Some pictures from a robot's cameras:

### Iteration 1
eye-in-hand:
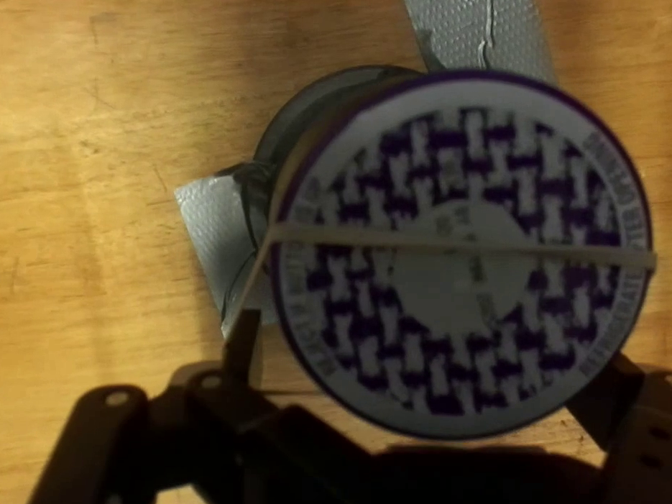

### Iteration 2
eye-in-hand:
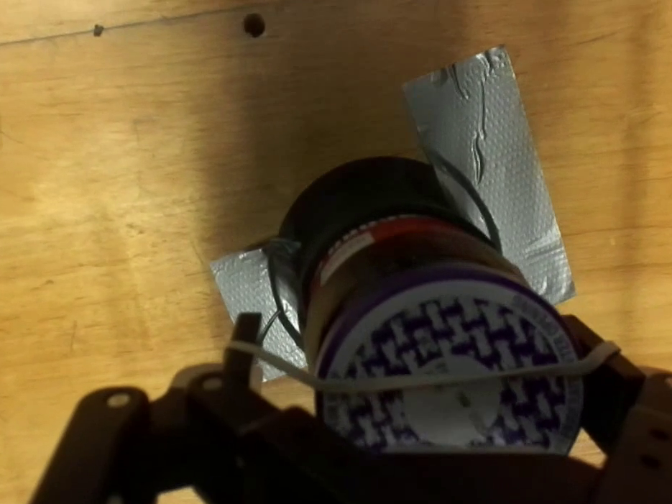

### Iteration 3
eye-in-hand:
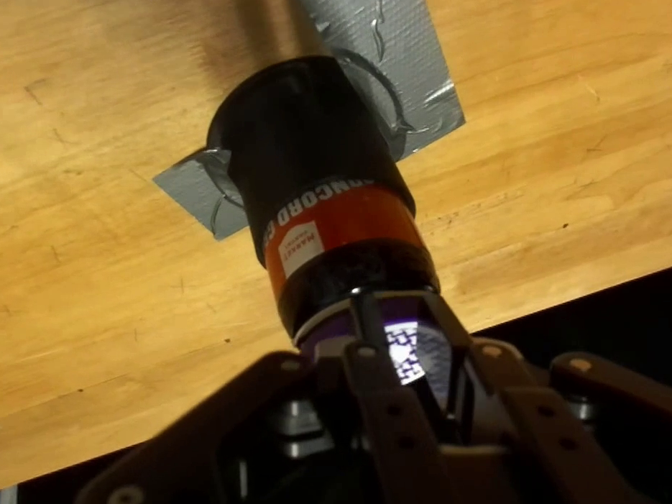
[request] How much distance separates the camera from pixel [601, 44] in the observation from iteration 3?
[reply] It's about 30.1 cm away.
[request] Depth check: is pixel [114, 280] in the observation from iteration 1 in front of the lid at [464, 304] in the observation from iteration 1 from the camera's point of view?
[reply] no
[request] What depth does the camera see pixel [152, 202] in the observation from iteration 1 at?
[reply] I'd estimate 22.3 cm.
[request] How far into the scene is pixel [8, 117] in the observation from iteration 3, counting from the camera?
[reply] Maybe 23.1 cm.
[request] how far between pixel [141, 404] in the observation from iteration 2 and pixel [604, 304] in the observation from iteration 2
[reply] Approximately 24.4 cm.
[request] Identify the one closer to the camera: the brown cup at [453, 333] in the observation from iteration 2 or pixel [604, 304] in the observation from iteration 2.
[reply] Pretty sure it's the brown cup at [453, 333] in the observation from iteration 2.
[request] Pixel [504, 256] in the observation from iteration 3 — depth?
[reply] That's 45.9 cm.
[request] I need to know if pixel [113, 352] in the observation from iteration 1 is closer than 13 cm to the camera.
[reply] no
